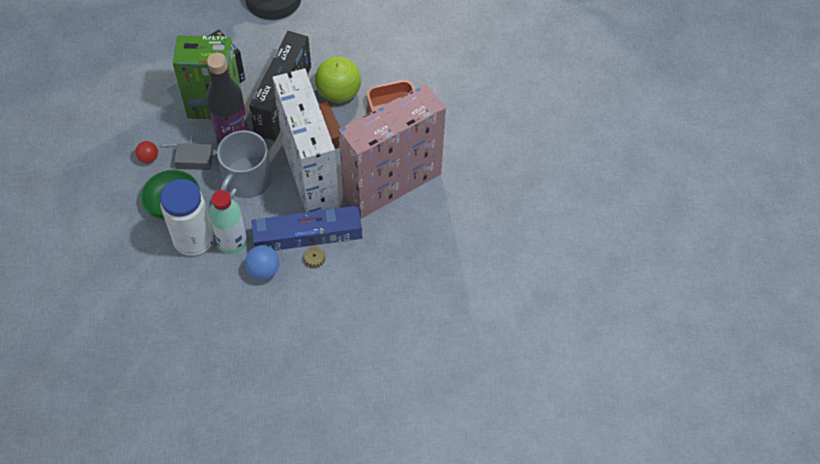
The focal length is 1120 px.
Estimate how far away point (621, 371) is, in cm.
179.4
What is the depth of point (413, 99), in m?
1.806
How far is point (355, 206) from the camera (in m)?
1.893
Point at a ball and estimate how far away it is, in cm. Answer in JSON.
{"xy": [146, 152], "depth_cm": 194.3}
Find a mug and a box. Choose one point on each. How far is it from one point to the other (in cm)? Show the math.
Mug: at (242, 159), depth ≈ 197.7 cm
Box: at (307, 141), depth ≈ 176.6 cm
Gap across the image ≈ 13.4 cm
Depth gap = 197.7 - 176.6 = 21.1 cm
Distance = √(gap across the image² + depth gap²) = √(13.4² + 21.1²) = 25.0 cm
